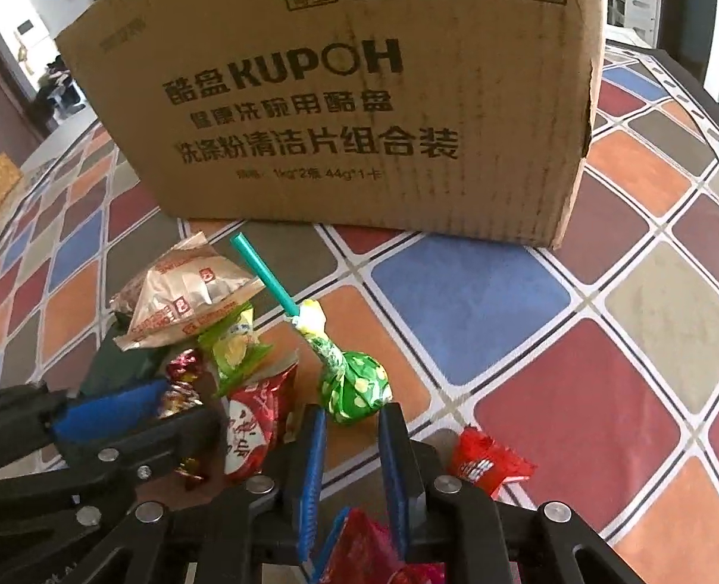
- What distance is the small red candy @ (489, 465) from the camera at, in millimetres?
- About 98 millimetres
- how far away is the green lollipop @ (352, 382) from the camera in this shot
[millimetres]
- About 115 millimetres
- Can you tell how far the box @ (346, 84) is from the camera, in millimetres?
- About 109 millimetres
